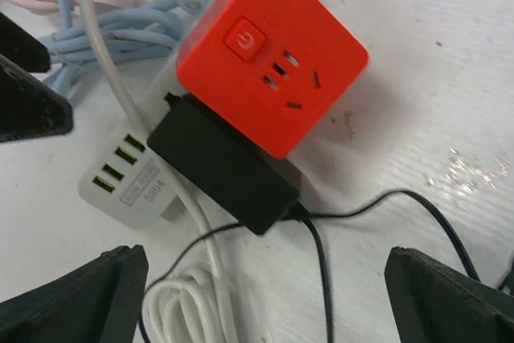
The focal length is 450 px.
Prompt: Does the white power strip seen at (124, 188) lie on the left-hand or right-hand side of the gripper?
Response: left

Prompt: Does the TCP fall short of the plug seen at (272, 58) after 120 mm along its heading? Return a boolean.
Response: false

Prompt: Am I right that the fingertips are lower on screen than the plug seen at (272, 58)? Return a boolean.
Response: true

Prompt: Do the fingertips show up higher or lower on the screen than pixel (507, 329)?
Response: higher

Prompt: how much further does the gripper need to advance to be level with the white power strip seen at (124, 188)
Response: 3.4 in

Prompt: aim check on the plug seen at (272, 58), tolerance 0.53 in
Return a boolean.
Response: false

